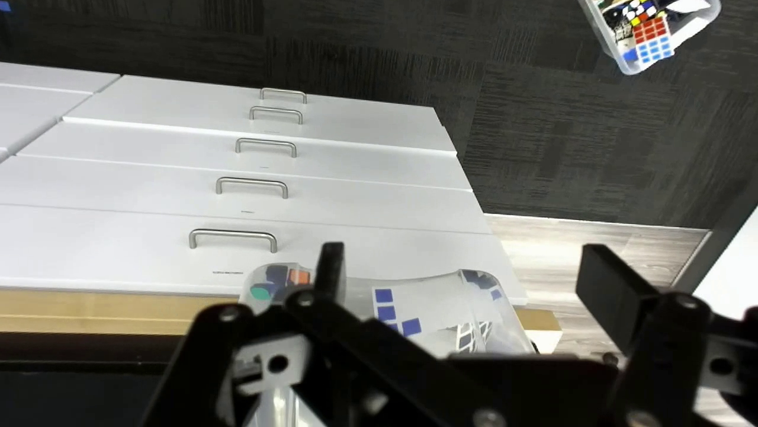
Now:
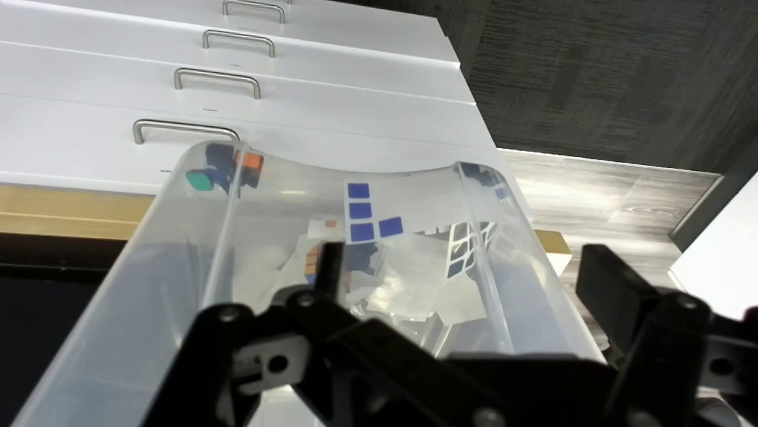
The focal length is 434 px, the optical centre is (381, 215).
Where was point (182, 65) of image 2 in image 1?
[220, 171]
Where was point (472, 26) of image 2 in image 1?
[465, 110]
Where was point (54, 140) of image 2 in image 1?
[124, 249]
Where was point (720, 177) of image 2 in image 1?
[708, 232]
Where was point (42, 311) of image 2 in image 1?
[124, 402]
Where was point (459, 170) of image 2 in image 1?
[461, 276]
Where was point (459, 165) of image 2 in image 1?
[461, 271]
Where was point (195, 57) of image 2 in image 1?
[229, 162]
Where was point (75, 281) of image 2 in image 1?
[150, 374]
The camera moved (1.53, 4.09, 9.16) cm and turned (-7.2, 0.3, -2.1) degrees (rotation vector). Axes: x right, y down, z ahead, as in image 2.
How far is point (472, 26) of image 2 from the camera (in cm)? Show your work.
Same point in image 1: (465, 110)
Lens distortion: small
Corrected for the turn = (465, 110) rotated by (7.2, -0.3, 2.1) degrees = (471, 54)
Parallax in y = 54 − 26 = 28 px
Pixels from centre = 54 − 215 = -161 px
Depth = (focal length × move down − pixels from centre × move ahead) ÷ parallax = (434 × 4.09 − (-161) × 9.16) ÷ 28 = (1775.06 − (-1474.76)) ÷ 28 = 3249.82 ÷ 28 = 116.1 cm
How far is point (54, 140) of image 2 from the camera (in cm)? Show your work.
Same point in image 1: (124, 249)
Lens distortion: small
Corrected for the turn = (124, 249) rotated by (7.2, -0.3, 2.1) degrees = (121, 185)
Parallax in x = 121 − 54 = 67 px
Pixels from centre = 121 − 381 = -260 px
Depth = (focal length × move right − pixels from centre × move ahead) ÷ parallax = (434 × 1.53 − (-260) × 9.16) ÷ 67 = (664.02 − (-2381.6)) ÷ 67 = 3045.62 ÷ 67 = 45.5 cm
